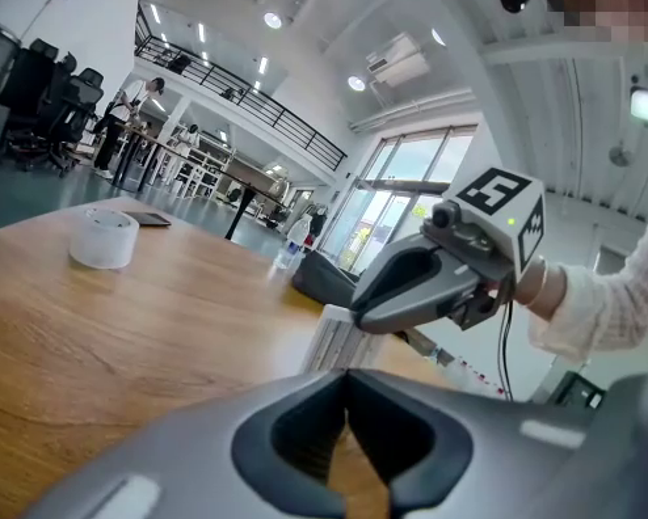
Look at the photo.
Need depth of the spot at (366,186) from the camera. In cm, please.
~502.1 cm
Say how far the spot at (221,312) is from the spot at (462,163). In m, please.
~3.916 m
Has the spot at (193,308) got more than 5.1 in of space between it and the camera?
Yes
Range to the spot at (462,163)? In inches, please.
~108.2 in
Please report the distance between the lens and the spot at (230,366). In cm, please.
~20.8 cm
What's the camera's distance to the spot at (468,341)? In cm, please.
~187.0 cm
